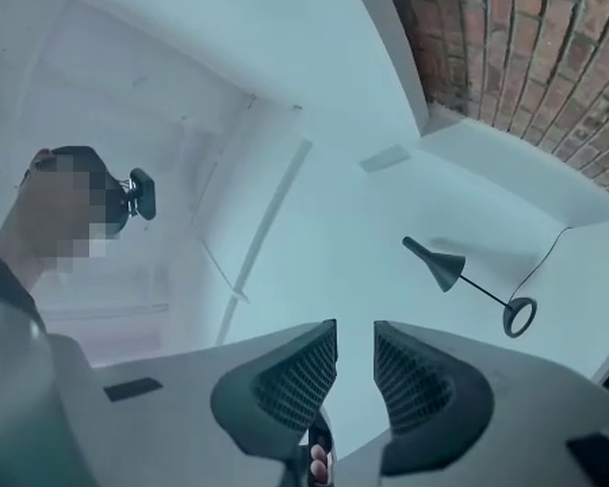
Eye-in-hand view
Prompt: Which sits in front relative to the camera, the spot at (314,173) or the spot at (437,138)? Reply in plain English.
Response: the spot at (437,138)

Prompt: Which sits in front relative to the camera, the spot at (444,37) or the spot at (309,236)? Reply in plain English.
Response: the spot at (444,37)

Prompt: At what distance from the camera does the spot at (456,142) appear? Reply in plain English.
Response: Somewhere near 53.3 centimeters.

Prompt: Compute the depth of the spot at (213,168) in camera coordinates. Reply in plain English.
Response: It's roughly 180.8 centimeters from the lens.

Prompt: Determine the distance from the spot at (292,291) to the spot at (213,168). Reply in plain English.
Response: Best guess: 136.6 centimeters.

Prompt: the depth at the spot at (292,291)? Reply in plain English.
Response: It's roughly 122.4 centimeters from the lens.

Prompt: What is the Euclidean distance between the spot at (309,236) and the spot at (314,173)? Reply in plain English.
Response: Approximately 36.1 centimeters.

